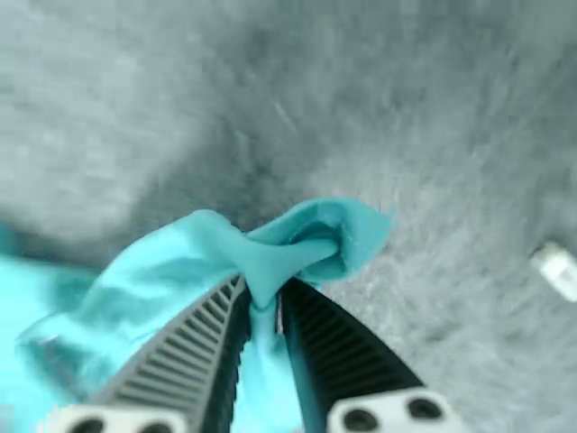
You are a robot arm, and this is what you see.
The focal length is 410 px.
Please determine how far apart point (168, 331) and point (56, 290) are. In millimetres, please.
Roughly 109 millimetres in a straight line.

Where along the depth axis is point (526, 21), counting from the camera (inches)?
I'd estimate 5.3 inches.

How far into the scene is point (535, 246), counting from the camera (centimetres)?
It's roughly 16.0 centimetres from the lens.

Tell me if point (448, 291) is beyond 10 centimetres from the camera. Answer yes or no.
yes

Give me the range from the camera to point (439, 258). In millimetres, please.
About 167 millimetres.

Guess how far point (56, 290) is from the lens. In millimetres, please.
Around 181 millimetres.

